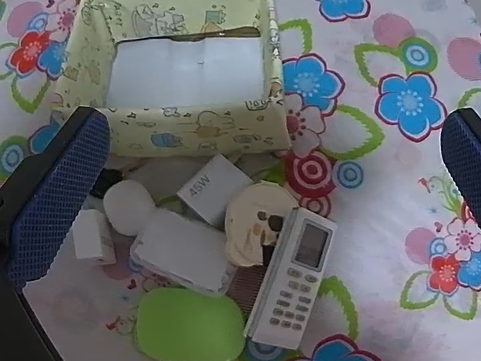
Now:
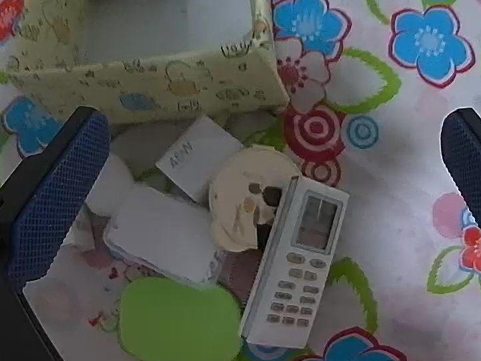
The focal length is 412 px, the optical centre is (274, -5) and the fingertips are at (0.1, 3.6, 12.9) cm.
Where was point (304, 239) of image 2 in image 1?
[301, 258]
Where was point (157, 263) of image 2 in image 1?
[178, 273]
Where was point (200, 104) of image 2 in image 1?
[217, 145]
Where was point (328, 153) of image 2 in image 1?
[321, 191]
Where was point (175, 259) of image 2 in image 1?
[196, 270]
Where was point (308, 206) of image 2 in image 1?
[306, 231]
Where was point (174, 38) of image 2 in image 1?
[192, 86]
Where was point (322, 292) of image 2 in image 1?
[313, 303]
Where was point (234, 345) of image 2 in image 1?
[237, 346]
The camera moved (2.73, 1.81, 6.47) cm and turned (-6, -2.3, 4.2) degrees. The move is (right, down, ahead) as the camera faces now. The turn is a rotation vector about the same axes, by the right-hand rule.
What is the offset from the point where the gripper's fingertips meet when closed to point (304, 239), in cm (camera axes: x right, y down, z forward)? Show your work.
In image 1: (301, 258)
Lens distortion: too large to triangulate
Depth by eye ~ 23.1 cm
Right of the camera ~ 1.9 cm
Down from the camera ~ 15.6 cm
From the fingertips = (right, down, depth) - fingertips = (1.9, 15.6, 23.1) - (0.1, 3.6, 12.9) = (1.8, 12.0, 10.2) cm
Would closing now pinch that exact spot? no
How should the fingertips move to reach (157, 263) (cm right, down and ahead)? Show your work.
In image 1: (178, 273)
Lens distortion: too large to triangulate
Depth by eye ~ 22.2 cm
Right of the camera ~ -7.7 cm
Down from the camera ~ 17.6 cm
From the fingertips = (right, down, depth) - fingertips = (-7.7, 17.6, 22.2) - (0.1, 3.6, 12.9) = (-7.8, 14.0, 9.3) cm
Would closing now pinch that exact spot? no
